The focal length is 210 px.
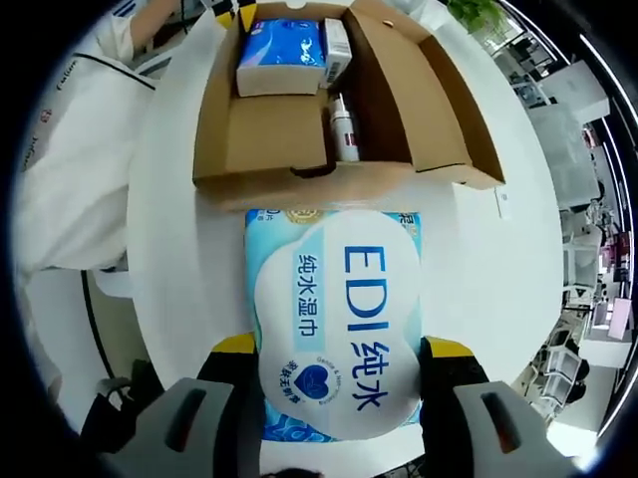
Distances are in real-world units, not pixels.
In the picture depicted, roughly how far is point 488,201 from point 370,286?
350 mm

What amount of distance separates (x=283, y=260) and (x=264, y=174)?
0.07 meters

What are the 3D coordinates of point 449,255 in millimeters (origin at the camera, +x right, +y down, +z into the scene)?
(153, 17, 257)

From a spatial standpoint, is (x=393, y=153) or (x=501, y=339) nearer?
(x=393, y=153)

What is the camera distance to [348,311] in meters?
0.08

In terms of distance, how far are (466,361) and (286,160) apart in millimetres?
220

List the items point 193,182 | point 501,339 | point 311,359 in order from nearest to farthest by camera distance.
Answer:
point 311,359 → point 193,182 → point 501,339

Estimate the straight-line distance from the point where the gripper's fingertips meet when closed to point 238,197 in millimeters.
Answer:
129

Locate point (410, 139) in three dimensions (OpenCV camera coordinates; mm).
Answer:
(57, -79, 141)

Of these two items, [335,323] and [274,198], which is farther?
[274,198]

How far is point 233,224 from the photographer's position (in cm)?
18.9

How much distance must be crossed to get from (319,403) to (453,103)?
0.36 meters

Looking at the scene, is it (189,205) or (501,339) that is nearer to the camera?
(189,205)

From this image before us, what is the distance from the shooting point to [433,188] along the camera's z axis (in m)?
0.26

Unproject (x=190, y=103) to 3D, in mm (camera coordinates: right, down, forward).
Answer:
(-190, -183, 178)

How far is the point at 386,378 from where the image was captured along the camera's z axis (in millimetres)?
72

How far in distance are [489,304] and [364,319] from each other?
1.099 feet

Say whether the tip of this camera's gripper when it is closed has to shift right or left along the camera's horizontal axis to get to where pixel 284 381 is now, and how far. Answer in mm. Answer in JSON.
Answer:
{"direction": "left", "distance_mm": 32}

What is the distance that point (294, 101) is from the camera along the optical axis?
0.21 metres

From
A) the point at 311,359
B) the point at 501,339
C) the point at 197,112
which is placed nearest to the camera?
the point at 311,359

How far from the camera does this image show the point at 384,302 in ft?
0.26

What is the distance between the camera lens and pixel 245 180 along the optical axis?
4.66 inches

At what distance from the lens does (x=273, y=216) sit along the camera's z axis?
0.267ft

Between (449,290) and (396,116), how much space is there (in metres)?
0.23

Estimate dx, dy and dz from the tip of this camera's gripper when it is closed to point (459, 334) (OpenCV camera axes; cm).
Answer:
(17.3, 8.2, 12.8)

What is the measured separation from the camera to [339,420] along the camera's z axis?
66 millimetres

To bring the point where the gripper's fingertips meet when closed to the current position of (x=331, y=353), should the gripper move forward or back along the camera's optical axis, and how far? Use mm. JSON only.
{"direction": "back", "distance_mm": 56}
